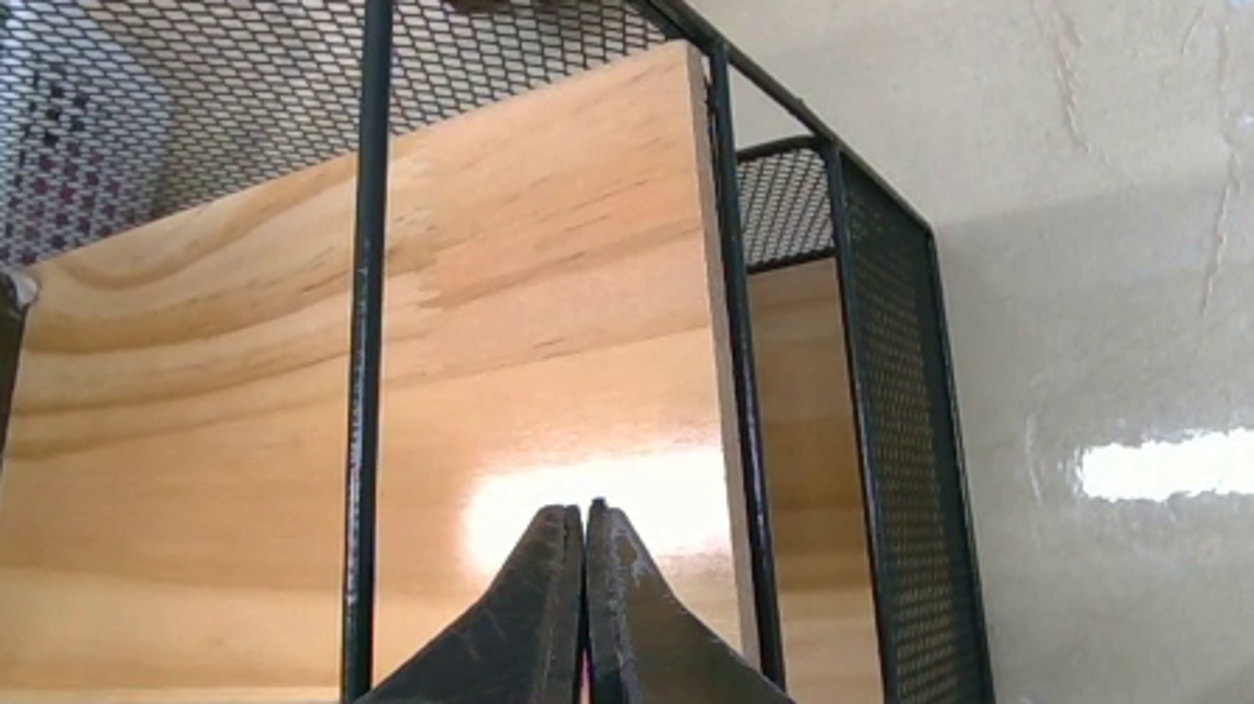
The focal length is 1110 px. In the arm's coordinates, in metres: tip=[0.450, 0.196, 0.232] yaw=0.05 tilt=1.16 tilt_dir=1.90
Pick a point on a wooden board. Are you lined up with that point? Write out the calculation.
Wooden board: at (164, 573)
Where the gripper would land if lowered vertically: (729, 545)
Gap right in the image ≈ -0.145 m
Gap up in the image ≈ -0.002 m
Image right, in the arm's axes = (cos(yaw), sin(yaw)) = (cos(0.05), sin(0.05)) = (0.999, 0.050)
Image up, in the arm's axes = (-sin(yaw), cos(yaw)) = (-0.050, 0.999)
Move = gap right · image right + gap up · image up = -0.145 · (0.999, 0.050) + (-0.002) · (-0.050, 0.999) = (-0.145, -0.009) m
Goal = tip + move = (0.450, 0.196) + (-0.145, -0.009) = (0.305, 0.187) m
Length of the move = √((-0.145)² + (-0.009)²) = 0.145 m
Lined up (within 0.02 m)? 0.145 ≥ 0.02, so no
